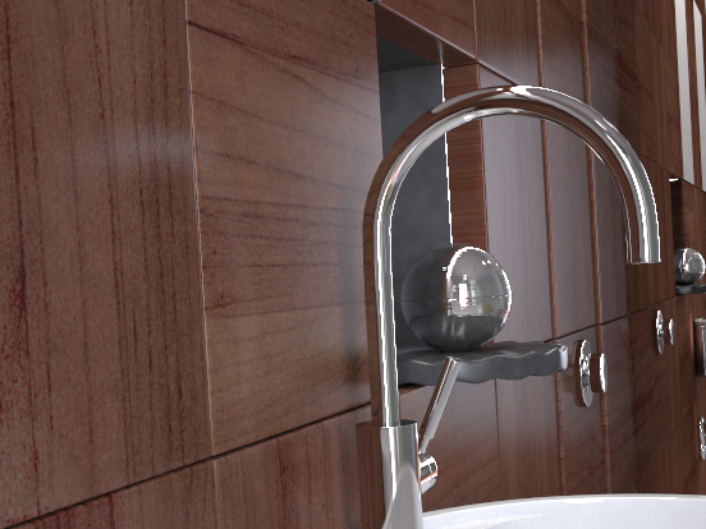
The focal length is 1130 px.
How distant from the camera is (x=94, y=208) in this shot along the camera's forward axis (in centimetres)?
54

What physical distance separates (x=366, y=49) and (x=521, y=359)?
0.29 m

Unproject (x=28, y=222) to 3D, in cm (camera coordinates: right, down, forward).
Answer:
(-14, -2, 49)

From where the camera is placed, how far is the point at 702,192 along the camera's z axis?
204 cm

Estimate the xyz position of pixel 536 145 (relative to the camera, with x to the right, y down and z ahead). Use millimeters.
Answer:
(234, -153, 1477)

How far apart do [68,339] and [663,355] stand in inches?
66.9

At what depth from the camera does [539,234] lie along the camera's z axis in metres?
1.46

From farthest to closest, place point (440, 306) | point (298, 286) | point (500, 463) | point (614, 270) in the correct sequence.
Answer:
point (614, 270) > point (500, 463) > point (440, 306) > point (298, 286)

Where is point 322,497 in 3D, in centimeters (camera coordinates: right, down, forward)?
(-2, 16, 77)

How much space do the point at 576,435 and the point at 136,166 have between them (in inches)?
45.0

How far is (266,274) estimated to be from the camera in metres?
0.71

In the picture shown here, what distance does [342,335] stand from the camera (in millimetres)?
822

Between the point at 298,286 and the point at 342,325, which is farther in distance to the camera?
the point at 342,325

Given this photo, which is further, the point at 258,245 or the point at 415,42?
the point at 415,42

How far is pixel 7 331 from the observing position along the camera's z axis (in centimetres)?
47

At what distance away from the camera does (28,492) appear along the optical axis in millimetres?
478

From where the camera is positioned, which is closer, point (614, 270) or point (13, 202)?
point (13, 202)

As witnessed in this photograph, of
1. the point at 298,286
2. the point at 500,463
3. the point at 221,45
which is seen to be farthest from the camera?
the point at 500,463

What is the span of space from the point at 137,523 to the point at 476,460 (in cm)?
63

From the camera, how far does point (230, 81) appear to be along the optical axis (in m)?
0.68

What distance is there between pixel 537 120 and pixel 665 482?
2.87 ft

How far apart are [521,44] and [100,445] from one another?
1016 mm

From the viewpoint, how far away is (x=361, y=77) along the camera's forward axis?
0.89m
